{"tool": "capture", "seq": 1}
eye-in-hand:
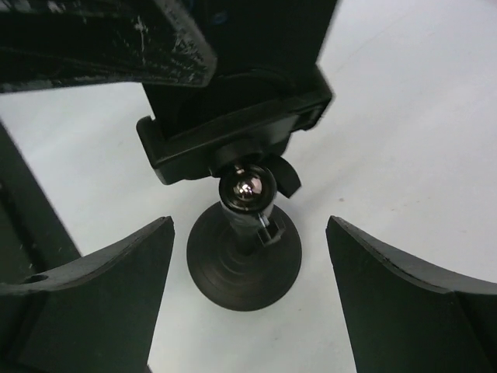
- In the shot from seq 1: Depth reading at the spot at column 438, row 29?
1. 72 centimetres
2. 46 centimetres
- 2.
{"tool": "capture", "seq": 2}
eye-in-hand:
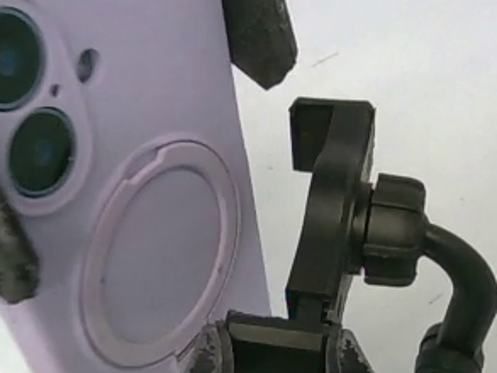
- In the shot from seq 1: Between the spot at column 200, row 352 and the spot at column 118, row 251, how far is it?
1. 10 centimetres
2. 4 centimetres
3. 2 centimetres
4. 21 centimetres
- 4.
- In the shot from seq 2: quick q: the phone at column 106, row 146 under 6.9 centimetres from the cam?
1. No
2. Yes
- 1.
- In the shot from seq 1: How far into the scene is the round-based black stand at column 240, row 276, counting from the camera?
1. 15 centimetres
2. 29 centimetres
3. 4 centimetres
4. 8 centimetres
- 2.
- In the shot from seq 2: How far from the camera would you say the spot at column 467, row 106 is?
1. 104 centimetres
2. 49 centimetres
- 2.
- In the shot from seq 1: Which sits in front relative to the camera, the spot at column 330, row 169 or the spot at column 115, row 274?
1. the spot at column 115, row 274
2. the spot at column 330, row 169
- 1.
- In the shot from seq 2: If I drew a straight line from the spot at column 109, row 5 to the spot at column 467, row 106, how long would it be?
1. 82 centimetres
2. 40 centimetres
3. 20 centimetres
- 2.
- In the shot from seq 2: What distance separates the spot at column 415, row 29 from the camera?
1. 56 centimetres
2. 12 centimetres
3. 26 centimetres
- 1.
